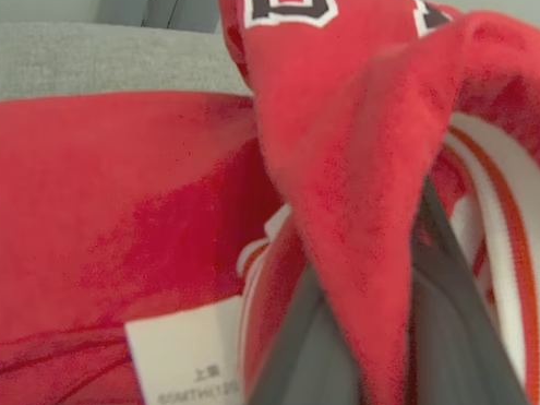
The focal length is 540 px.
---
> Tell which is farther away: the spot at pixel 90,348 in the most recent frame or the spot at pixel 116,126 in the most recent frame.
spot at pixel 116,126 in the most recent frame
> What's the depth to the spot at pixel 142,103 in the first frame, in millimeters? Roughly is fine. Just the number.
149
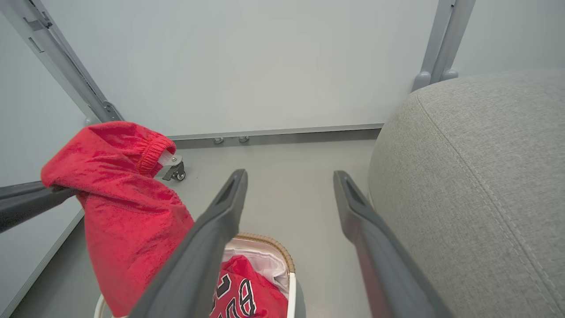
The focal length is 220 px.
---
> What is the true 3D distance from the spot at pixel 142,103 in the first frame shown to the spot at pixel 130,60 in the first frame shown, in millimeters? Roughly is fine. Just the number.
84
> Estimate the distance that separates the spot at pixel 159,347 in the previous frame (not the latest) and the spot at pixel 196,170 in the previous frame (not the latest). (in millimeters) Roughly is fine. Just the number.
40
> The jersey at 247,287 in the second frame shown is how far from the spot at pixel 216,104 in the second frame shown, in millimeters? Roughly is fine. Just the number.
528
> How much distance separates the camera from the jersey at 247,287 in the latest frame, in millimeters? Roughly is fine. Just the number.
322
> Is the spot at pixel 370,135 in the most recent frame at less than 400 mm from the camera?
no
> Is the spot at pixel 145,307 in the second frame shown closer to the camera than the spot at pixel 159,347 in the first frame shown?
yes
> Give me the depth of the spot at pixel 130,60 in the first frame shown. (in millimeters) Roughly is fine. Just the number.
224
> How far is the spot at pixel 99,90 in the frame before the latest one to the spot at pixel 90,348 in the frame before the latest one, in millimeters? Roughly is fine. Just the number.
118
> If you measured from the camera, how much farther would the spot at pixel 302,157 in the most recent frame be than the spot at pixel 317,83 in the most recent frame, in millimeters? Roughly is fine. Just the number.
117
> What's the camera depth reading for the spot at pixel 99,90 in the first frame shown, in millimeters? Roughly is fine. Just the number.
209
